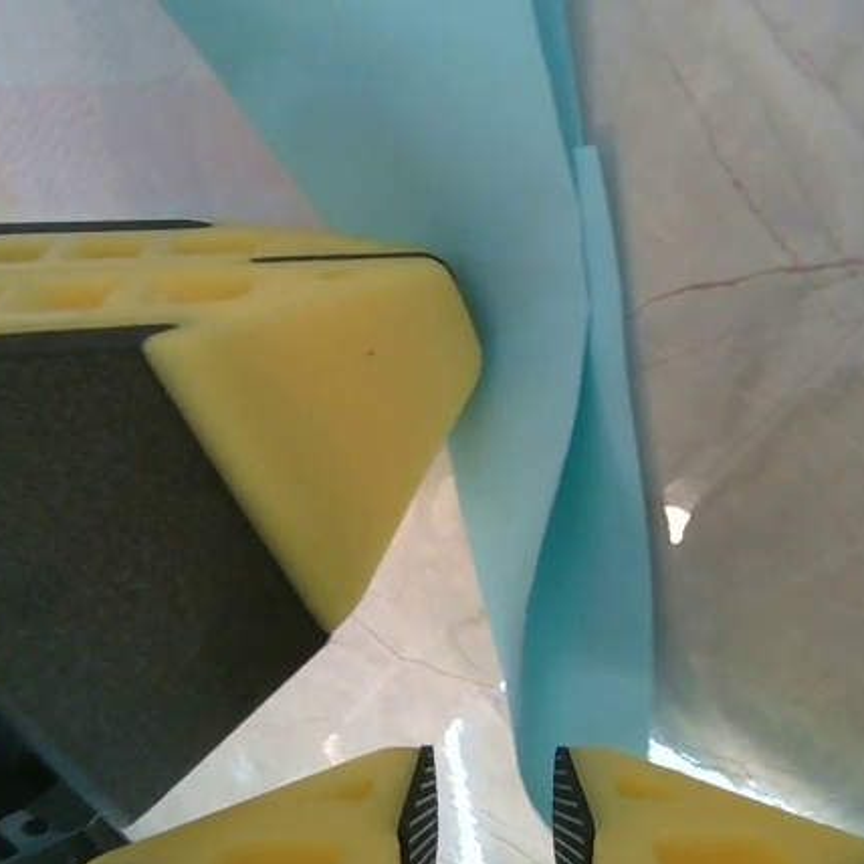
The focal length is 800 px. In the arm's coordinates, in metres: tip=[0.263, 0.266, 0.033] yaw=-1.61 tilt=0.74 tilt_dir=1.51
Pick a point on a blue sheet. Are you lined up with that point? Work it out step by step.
Blue sheet: pixel (424, 122)
Going straight down, the gripper lands at: (601, 694)
Error right in the picture ≈ -0.028 m
Error up in the picture ≈ 0.070 m
Picture right, in the arm's axes = (cos(yaw), sin(yaw)) = (cos(-1.61), sin(-1.61)) = (-0.039, -0.999)
Picture up, in the arm's axes = (-sin(yaw), cos(yaw)) = (0.999, -0.039)
Move = error right × picture right + error up × picture up = -0.028 × (-0.039, -0.999) + 0.070 × (0.999, -0.039) = (0.071, 0.025) m
New position = tip + move = (0.263, 0.266) + (0.071, 0.025) = (0.334, 0.291) m
Length of the move = √(0.071² + 0.025²) = 0.075 m
Lined up (within 0.02 m)? 0.075 ≥ 0.02, so no
